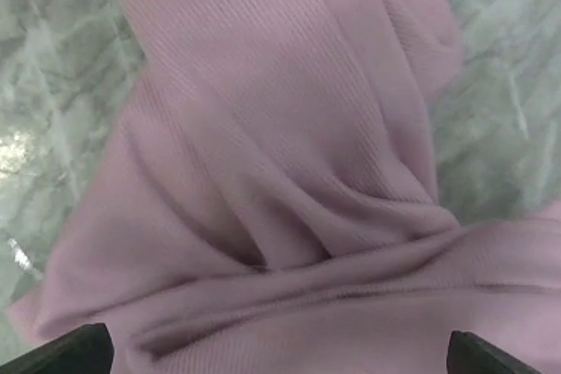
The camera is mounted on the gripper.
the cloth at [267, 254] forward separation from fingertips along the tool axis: 2.0 in.
